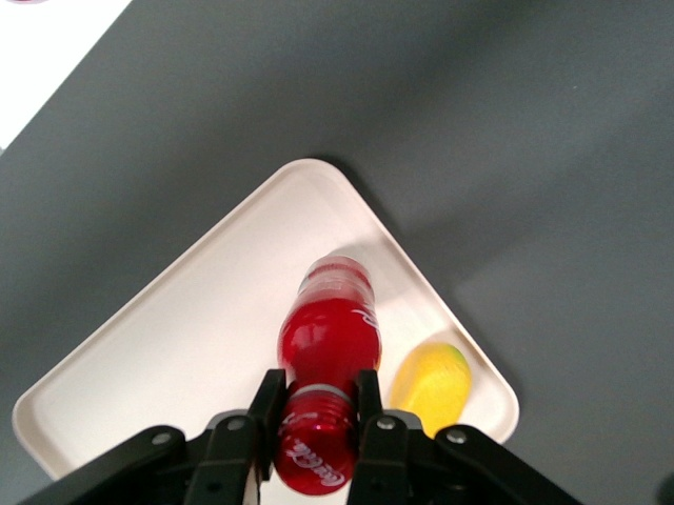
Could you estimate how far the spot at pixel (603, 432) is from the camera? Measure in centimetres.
Depth: 30.2 centimetres.
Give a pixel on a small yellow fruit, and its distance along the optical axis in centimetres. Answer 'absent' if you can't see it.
(428, 385), 27.4 centimetres
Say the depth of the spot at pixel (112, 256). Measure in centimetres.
Maybe 32.1 centimetres.
